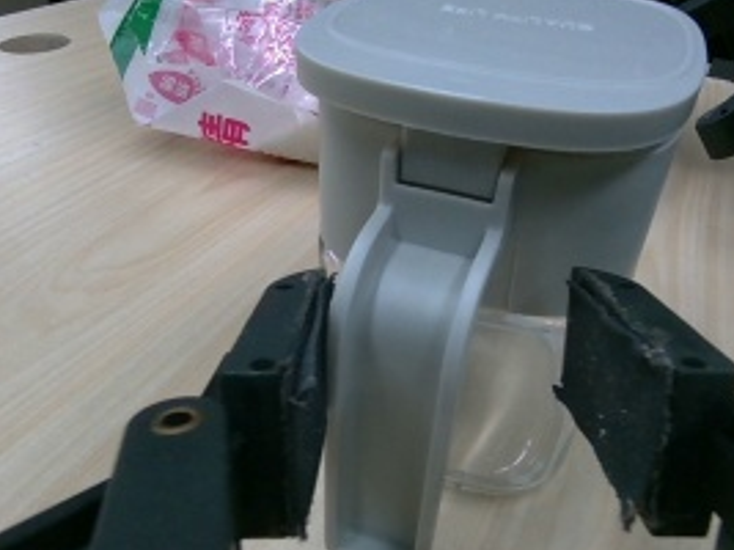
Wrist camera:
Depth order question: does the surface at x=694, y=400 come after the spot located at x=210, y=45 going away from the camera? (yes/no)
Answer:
No
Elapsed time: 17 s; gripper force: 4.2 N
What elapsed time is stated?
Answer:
17 s
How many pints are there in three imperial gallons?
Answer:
There are 24 pints in three imperial gallons.
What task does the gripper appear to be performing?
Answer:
Grasping a container by its handle
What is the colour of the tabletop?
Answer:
Light wood or beige
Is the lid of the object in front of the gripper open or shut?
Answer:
The lid is shut.
